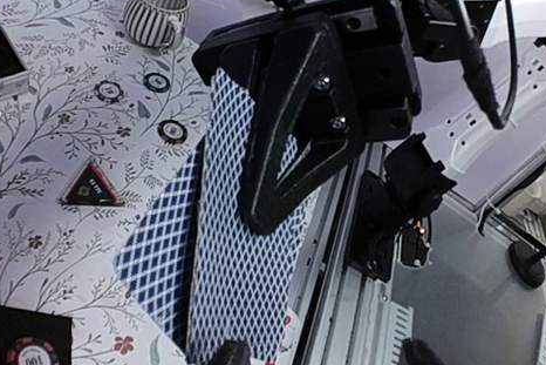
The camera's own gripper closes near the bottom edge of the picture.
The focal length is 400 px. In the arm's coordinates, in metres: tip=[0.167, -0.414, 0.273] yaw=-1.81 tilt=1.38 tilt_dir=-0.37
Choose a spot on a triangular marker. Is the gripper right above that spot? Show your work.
Triangular marker: at (90, 189)
Spot straight below the gripper: below the image
Offset right in the image ≈ -0.119 m
Offset up in the image ≈ 0.215 m
Image right, in the arm's axes = (cos(yaw), sin(yaw)) = (cos(-1.81), sin(-1.81)) = (-0.237, -0.972)
Image up, in the arm's axes = (-sin(yaw), cos(yaw)) = (0.972, -0.237)
Move = offset right * image right + offset up * image up = -0.119 * (-0.237, -0.972) + 0.215 * (0.972, -0.237) = (0.237, 0.065) m
Target = tip + move = (0.167, -0.414) + (0.237, 0.065) = (0.404, -0.349) m
Length of the move = sqrt(0.237^2 + 0.065^2) = 0.246 m
Lined up (within 0.02 m)? 0.246 >= 0.02, so no
